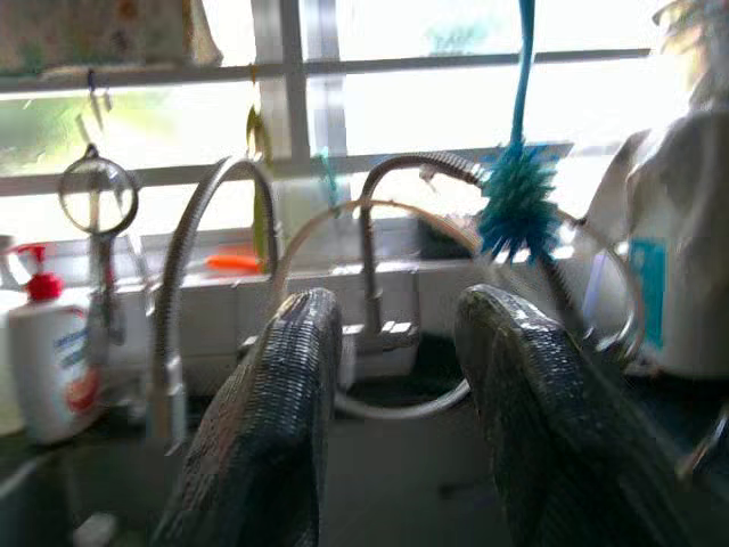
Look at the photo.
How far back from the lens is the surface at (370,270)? I'd say 18.3 inches.
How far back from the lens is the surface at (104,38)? I'd say 18.5 inches.
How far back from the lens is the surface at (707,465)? I'd say 12.7 inches.
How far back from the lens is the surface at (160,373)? I'd say 11.0 inches.
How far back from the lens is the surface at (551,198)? I'd say 12.8 inches.
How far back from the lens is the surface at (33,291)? I'd say 17.2 inches.
